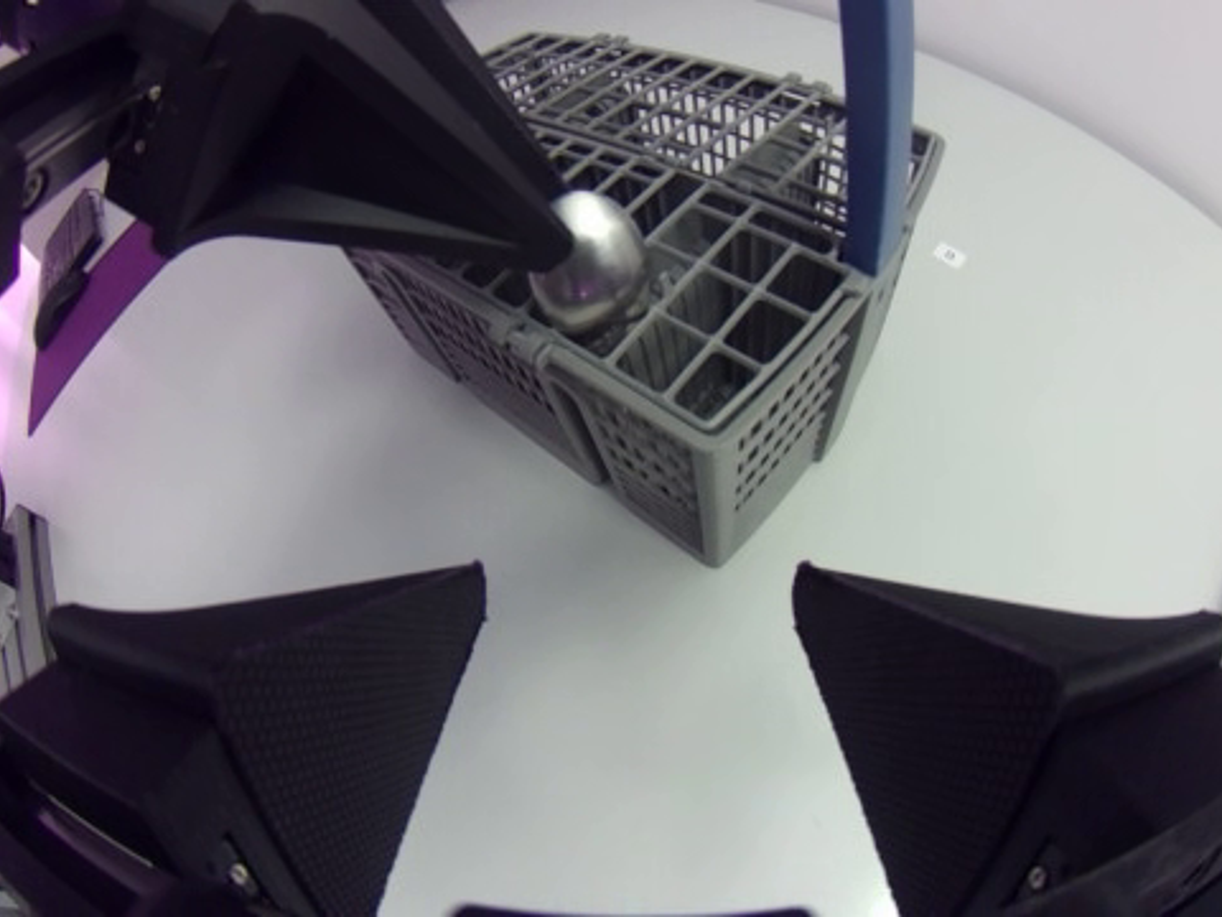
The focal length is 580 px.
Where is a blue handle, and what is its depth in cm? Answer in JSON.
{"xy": [877, 141], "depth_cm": 10.8}
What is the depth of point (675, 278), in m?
0.15
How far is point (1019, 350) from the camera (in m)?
0.26
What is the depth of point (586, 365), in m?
0.14
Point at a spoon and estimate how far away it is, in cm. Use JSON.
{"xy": [586, 261], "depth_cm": 12.7}
